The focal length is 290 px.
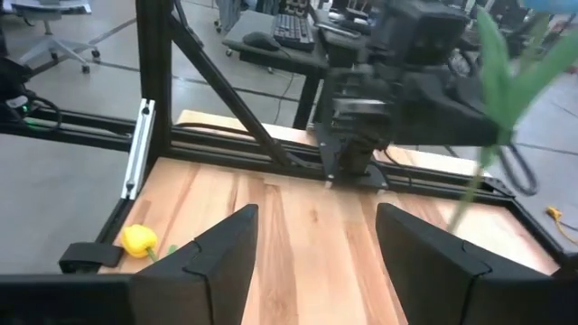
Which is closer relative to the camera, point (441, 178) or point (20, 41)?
point (441, 178)

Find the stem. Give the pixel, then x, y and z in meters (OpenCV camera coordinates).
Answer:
(499,132), at (0.133, -0.020, 0.184)

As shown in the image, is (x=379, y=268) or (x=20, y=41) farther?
(x=20, y=41)

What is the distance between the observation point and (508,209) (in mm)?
625

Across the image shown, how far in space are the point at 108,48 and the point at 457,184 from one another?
321.3 centimetres

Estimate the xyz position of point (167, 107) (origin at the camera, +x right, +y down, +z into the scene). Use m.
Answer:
(-0.192, -0.088, 0.459)

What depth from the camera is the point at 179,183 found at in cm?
47.0

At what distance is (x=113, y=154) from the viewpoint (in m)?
1.658

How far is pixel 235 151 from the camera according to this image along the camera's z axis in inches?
21.72

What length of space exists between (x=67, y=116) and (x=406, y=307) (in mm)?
611

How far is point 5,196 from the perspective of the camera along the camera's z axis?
1.294 metres

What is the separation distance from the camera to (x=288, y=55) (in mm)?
945

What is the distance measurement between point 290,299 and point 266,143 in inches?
10.00

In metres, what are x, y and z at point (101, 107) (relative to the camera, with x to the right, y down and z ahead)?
(-1.296, -0.387, 2.004)

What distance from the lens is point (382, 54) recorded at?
29.4 cm

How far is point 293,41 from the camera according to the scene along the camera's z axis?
0.981 metres

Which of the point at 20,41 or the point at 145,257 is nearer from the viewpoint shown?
the point at 145,257

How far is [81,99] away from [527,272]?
99.13 inches
